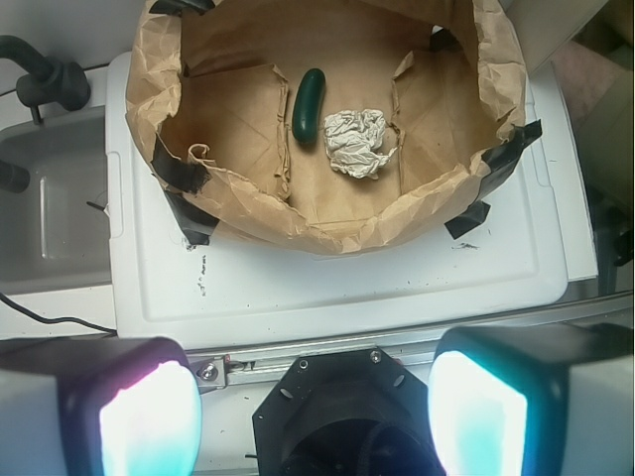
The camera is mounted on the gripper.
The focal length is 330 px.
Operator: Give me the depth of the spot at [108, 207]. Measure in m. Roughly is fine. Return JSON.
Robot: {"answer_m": 0.30}
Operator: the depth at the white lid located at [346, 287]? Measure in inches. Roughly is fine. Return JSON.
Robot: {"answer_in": 11}
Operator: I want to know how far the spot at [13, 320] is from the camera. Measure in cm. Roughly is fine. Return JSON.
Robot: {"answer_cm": 31}
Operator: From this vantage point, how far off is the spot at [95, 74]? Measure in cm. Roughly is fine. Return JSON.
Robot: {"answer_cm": 33}
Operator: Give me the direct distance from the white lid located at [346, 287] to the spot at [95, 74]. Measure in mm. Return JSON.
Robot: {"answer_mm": 344}
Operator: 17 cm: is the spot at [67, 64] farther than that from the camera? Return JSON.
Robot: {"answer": true}
